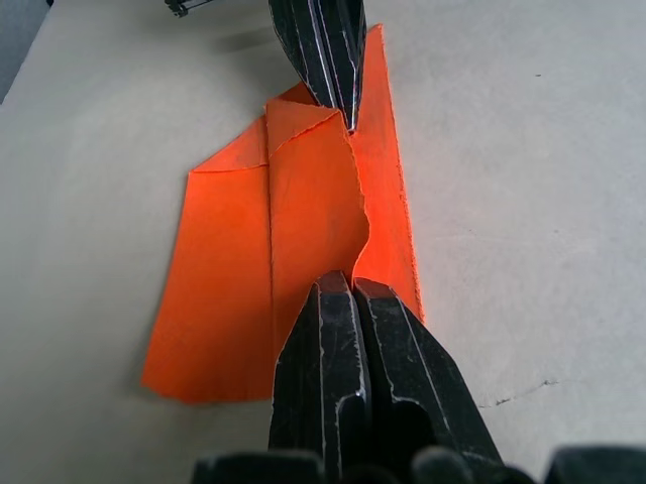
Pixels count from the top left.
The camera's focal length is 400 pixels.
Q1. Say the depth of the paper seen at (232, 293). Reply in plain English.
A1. The camera depth at the paper seen at (232, 293) is 4.4 inches.

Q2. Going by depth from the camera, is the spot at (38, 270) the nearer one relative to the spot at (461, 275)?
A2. nope

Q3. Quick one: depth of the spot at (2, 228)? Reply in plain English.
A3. The camera sees the spot at (2, 228) at a depth of 5.5 inches.

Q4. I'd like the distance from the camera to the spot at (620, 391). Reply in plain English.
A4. Along the camera's viewing axis, the spot at (620, 391) is 3.2 inches out.

